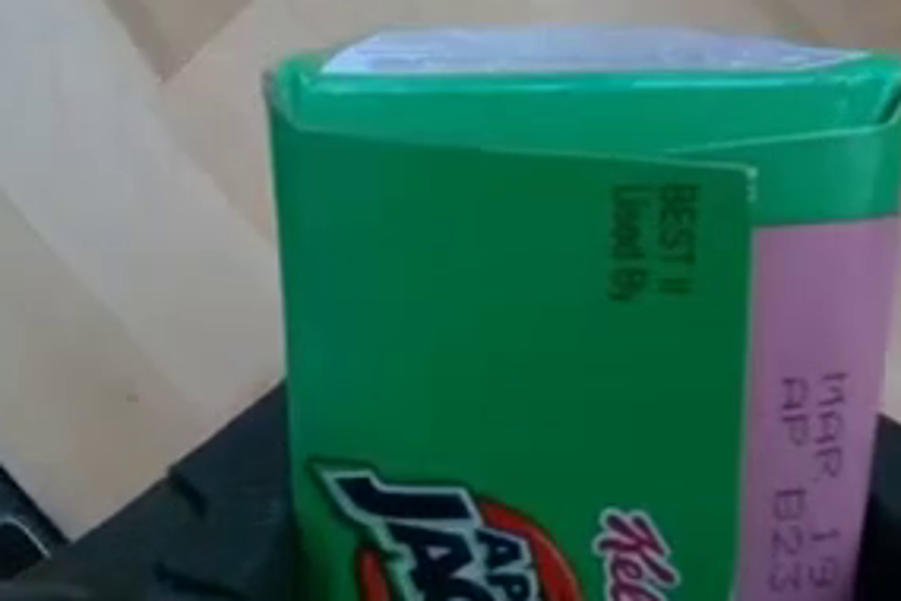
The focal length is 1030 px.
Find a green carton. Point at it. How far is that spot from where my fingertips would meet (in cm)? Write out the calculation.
Where the fingertips would meet: at (547, 388), depth ≈ 10.9 cm
Green carton: at (573, 403), depth ≈ 6.5 cm
Forward = object depth - fingertip depth = 6.5 - 10.9 = -4.4 cm
Right of the fingertips ≈ -0.3 cm
Down from the fingertips ≈ -0.7 cm
Straight-line distance = √(forward² + right² + down²) = √((-4.4)² + (-0.3)² + (-0.7)²) = 4.5 cm
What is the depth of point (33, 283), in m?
0.260
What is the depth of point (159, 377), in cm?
25.8
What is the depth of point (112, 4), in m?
0.251
